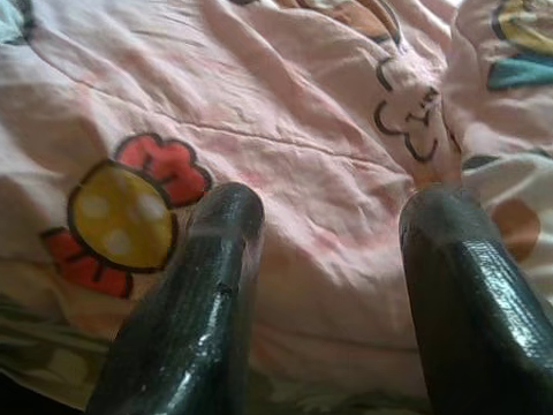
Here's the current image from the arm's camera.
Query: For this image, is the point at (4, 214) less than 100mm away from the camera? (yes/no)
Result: no
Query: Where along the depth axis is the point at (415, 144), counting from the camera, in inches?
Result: 12.8in from the camera.
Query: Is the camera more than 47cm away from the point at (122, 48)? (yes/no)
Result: no
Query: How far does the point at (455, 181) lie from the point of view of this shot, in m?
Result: 0.287m or so.
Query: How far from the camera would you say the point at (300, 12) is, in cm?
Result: 38.8cm, roughly.
